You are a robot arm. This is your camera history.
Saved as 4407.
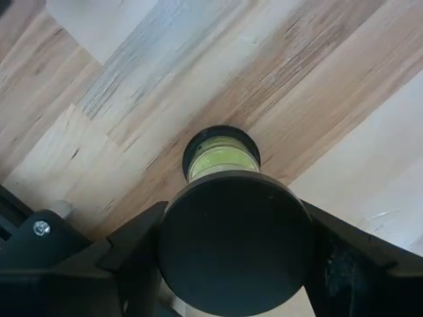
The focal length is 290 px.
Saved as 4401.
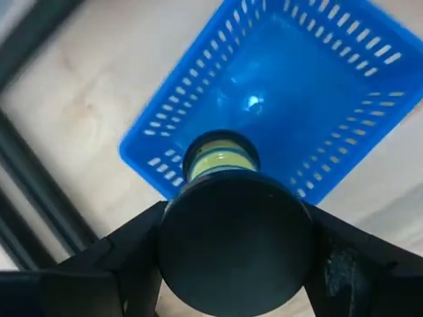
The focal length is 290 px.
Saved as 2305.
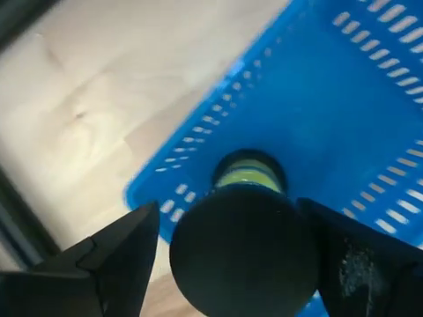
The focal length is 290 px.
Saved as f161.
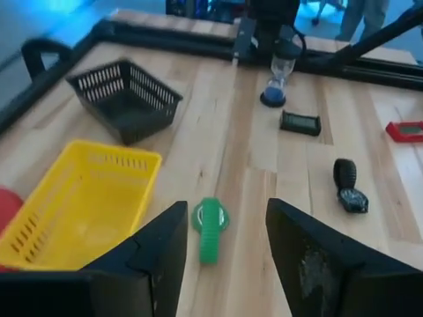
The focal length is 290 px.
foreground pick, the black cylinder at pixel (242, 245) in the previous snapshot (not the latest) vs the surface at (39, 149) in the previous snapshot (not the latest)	The black cylinder at pixel (242, 245) in the previous snapshot (not the latest).
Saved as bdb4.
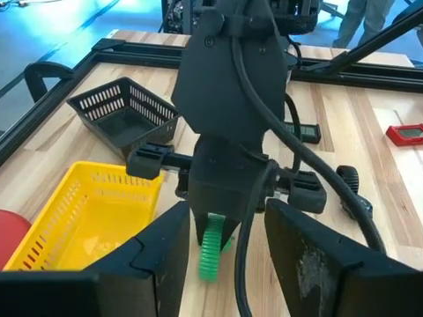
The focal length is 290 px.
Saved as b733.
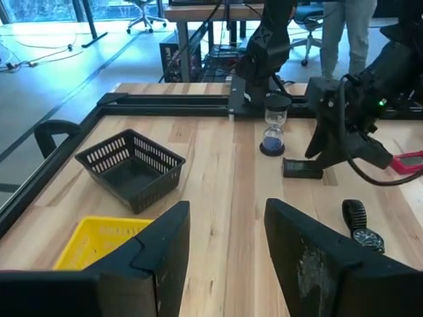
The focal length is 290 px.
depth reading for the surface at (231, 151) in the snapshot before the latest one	7.7 inches.
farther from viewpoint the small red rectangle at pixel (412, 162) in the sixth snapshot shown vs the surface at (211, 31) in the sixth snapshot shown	The surface at (211, 31) in the sixth snapshot shown.
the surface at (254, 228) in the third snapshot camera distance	3.1 inches.
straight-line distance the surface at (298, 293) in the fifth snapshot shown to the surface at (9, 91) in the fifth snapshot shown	101.4 inches.
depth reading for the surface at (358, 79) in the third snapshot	6.6 inches.
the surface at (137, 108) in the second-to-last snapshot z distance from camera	19.6 inches.
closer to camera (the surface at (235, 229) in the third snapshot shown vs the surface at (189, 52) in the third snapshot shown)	The surface at (235, 229) in the third snapshot shown.
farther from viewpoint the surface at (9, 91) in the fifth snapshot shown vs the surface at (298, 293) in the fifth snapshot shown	The surface at (9, 91) in the fifth snapshot shown.
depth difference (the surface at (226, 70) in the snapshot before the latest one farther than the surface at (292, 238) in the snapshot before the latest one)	2.8 inches.
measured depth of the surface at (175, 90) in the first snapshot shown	6.6 inches.
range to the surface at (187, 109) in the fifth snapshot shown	6.3 inches.
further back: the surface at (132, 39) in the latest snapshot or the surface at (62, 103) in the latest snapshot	The surface at (132, 39) in the latest snapshot.
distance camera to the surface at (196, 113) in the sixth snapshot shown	25.6 inches.
